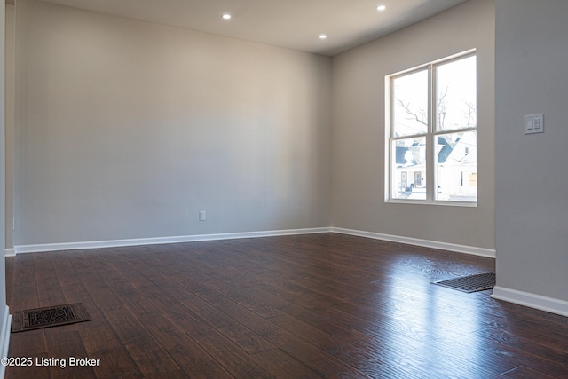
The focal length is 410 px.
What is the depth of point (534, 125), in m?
2.551
